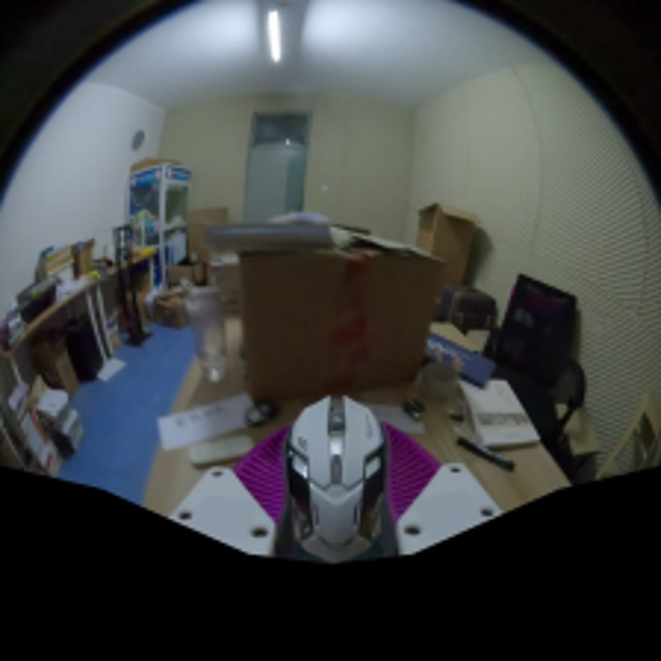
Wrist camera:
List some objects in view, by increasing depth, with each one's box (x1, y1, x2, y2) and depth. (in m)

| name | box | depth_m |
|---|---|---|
| white paper sheet | [159, 392, 254, 451] | 0.448 |
| brown cardboard box | [239, 251, 443, 401] | 0.473 |
| white book | [460, 381, 540, 449] | 0.501 |
| clear plastic cup | [186, 286, 227, 381] | 0.502 |
| white paper sheet | [366, 404, 425, 434] | 0.516 |
| brown cardboard box | [207, 254, 242, 310] | 0.890 |
| brown cardboard box | [416, 204, 478, 286] | 1.971 |
| brown cardboard box | [153, 289, 189, 328] | 2.239 |
| white shelving unit | [127, 165, 192, 289] | 2.320 |
| brown cardboard box | [189, 207, 227, 263] | 2.699 |
| brown cardboard box | [168, 260, 207, 286] | 2.745 |

